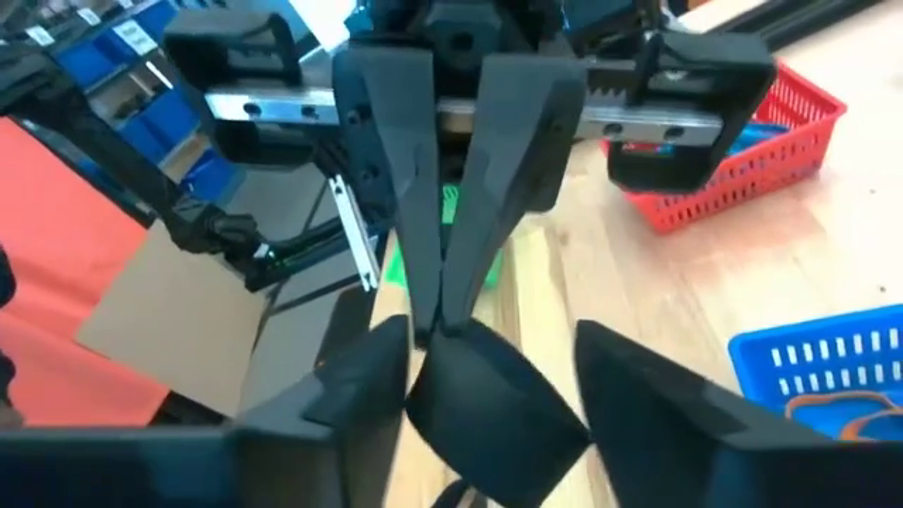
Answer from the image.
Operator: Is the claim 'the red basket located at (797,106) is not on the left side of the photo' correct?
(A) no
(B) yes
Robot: B
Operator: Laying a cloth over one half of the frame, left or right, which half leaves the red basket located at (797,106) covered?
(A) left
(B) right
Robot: B
